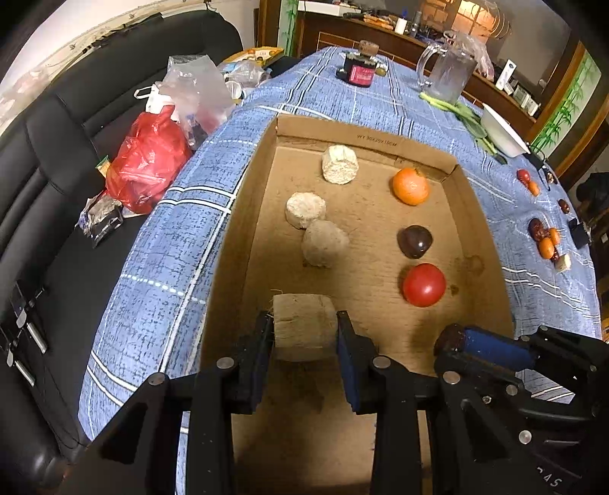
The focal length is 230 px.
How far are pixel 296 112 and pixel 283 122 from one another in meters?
0.064

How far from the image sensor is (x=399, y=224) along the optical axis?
18.9 cm

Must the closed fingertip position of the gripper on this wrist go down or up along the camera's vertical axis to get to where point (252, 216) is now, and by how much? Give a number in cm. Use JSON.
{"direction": "up", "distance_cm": 6.3}

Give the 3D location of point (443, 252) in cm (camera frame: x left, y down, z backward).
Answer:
(-12.7, -0.4, -18.5)

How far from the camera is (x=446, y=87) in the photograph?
0.319 metres

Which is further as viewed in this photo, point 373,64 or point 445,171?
point 373,64

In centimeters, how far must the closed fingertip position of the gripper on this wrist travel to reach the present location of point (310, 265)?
4.1

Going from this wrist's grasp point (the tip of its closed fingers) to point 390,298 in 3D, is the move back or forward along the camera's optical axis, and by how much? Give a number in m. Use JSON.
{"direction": "forward", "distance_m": 0.025}

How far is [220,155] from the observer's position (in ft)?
0.642

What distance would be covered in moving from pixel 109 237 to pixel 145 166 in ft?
0.819

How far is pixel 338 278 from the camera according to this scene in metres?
0.158

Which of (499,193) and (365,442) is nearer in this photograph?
(365,442)

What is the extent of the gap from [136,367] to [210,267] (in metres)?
0.084

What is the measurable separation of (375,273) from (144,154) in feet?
1.764

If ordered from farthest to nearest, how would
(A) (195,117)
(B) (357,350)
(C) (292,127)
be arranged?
(A) (195,117) → (C) (292,127) → (B) (357,350)

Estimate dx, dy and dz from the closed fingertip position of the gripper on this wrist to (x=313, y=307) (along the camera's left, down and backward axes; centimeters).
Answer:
(-0.5, -1.1, 2.2)

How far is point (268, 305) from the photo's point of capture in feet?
0.472

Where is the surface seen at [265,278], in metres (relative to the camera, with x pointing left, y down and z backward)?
(0.025, 0.014, -0.152)

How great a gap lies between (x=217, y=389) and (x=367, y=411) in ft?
0.165

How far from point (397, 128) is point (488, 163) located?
18.3cm

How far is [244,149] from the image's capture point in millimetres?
202

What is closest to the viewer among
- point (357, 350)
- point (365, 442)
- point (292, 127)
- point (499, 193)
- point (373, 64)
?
point (357, 350)

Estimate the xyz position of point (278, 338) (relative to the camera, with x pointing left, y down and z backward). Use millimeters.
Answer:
(11, 36, -98)

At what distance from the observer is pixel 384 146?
207 mm

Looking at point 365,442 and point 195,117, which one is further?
point 195,117

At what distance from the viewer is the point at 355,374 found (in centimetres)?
7.3

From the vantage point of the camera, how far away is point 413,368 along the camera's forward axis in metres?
0.134
